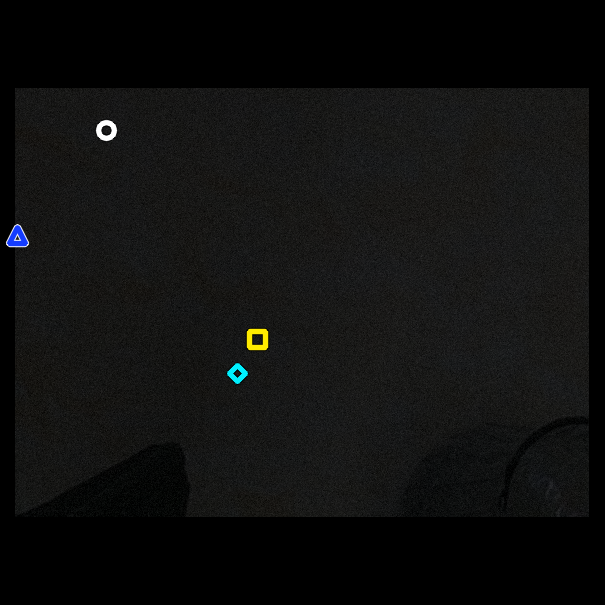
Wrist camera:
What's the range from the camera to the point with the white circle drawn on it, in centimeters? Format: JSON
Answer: {"estimate_cm": 40.7}
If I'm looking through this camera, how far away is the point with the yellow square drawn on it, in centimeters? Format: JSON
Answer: {"estimate_cm": 37.4}
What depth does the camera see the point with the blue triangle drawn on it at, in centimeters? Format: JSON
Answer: {"estimate_cm": 37.7}
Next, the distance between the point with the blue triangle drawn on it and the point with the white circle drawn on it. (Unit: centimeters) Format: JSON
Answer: {"estimate_cm": 7.2}
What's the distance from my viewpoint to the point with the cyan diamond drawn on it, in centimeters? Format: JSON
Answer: {"estimate_cm": 36.6}
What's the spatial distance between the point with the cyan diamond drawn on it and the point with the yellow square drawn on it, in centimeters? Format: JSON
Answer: {"estimate_cm": 1.9}
